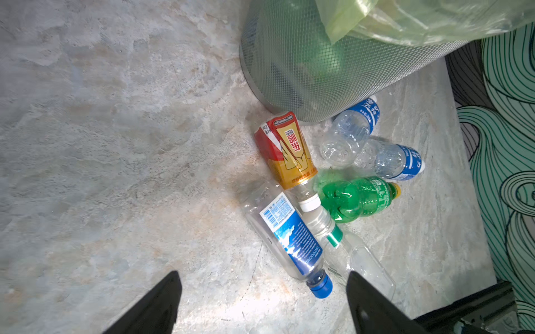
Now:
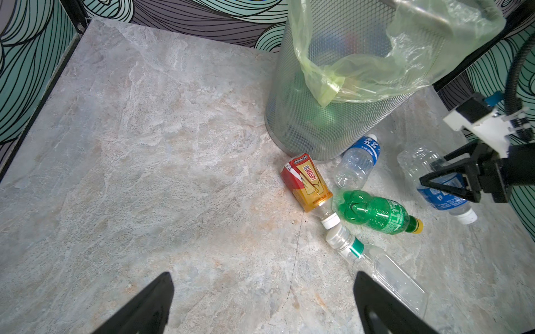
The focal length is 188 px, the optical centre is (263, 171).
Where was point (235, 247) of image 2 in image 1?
[185, 230]
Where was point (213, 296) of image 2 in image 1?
hidden
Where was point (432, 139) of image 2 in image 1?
[427, 108]
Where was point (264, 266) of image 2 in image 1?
[223, 254]
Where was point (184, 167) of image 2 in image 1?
[106, 110]
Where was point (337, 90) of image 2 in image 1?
[365, 11]
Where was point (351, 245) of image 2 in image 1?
[330, 233]
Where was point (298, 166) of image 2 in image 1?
[279, 130]
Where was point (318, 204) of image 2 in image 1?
[299, 183]
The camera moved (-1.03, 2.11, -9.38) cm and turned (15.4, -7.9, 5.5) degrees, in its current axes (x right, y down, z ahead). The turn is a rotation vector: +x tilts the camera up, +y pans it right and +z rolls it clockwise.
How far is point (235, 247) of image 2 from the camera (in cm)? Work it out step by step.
In image 1: (185, 230)
Lens distortion: small, but non-square pixels can throw off triangulation
Depth: about 31.1 cm
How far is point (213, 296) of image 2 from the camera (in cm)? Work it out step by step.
In image 1: hidden, so can't triangulate
Depth: about 27.5 cm
